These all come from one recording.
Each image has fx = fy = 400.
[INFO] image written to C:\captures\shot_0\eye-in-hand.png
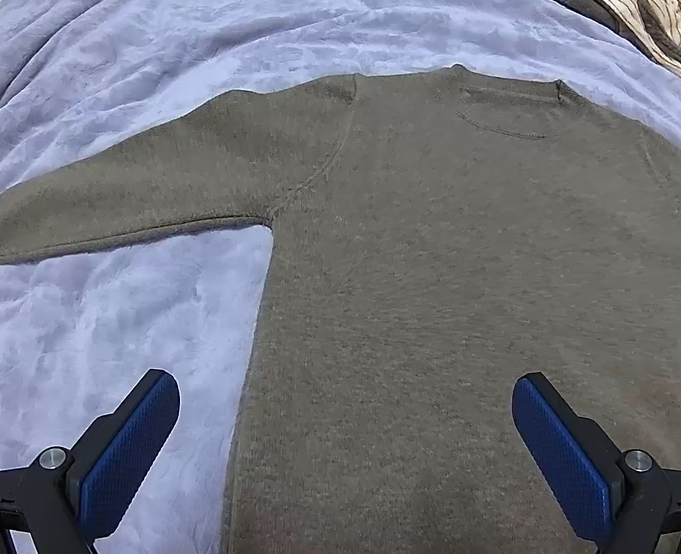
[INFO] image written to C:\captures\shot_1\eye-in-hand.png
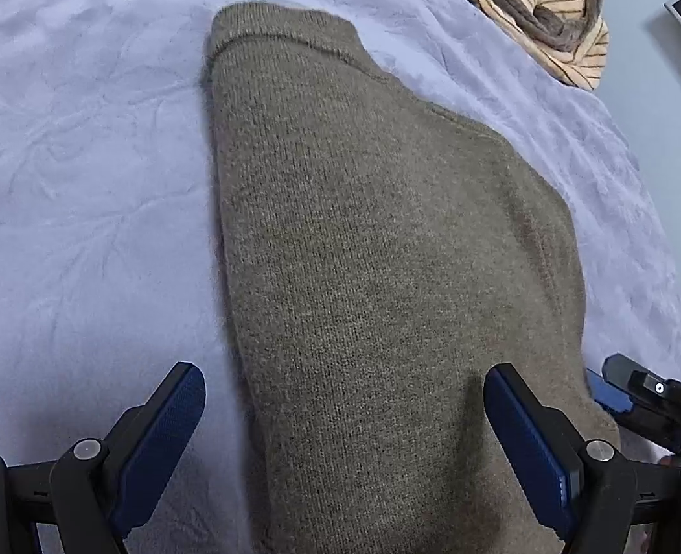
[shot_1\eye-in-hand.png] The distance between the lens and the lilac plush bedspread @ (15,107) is 11 centimetres.
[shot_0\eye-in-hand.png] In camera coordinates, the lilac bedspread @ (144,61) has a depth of 44 centimetres.
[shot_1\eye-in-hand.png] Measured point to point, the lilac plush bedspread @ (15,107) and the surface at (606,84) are 150 centimetres apart.
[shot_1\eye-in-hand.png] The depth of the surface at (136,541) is 9 centimetres.
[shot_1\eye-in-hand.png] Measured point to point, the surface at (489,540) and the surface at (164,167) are 17 centimetres apart.
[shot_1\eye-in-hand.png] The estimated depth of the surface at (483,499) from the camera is 11 centimetres.
